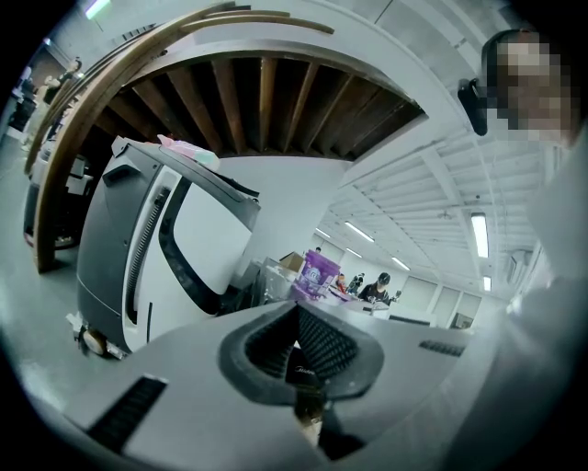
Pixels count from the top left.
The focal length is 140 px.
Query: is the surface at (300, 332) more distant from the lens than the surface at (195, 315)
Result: Nope
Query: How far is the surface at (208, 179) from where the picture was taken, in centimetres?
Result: Approximately 39.1 cm
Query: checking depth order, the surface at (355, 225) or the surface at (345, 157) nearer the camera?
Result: The surface at (345, 157)
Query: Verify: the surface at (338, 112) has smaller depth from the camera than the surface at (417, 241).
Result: Yep
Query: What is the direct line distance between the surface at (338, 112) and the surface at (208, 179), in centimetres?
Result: Approximately 134.3 cm
